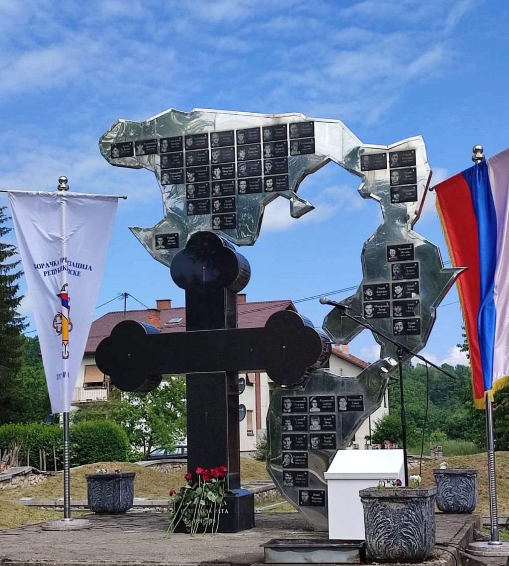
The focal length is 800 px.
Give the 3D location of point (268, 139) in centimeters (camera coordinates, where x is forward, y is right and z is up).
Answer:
(1136, 20, 205)

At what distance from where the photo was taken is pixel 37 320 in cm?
1133

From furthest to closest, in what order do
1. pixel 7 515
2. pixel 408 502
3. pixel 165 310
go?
1. pixel 165 310
2. pixel 7 515
3. pixel 408 502

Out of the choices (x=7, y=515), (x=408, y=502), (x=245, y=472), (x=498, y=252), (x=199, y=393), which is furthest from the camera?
(x=245, y=472)

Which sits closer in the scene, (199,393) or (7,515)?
(199,393)

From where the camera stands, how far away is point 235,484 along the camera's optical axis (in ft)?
35.0

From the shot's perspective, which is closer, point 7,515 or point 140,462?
point 7,515

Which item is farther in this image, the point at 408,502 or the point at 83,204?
the point at 83,204

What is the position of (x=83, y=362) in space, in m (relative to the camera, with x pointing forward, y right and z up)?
(37.28, -8.02, -3.74)

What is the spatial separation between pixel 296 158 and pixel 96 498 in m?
6.34

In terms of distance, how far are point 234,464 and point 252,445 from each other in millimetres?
26282

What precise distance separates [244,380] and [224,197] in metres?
3.99

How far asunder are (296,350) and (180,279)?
6.60 ft

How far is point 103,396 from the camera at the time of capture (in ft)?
117

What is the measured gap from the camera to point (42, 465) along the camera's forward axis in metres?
23.2

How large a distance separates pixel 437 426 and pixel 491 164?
48.6 metres

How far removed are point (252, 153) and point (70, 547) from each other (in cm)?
579

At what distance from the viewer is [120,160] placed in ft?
39.8

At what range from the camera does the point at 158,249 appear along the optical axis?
38.3 feet

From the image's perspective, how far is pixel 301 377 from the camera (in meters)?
10.5

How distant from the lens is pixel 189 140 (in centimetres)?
1180

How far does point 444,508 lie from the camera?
40.4ft

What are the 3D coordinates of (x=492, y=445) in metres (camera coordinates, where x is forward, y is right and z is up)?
(9.02, 2.70, -1.84)
